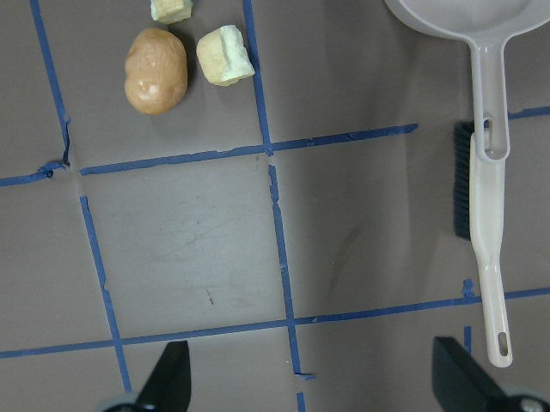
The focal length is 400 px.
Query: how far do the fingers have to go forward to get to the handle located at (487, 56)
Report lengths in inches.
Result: ~10.5 in.
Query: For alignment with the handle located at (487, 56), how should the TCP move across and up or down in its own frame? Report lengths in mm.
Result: 199 mm right; 183 mm up.
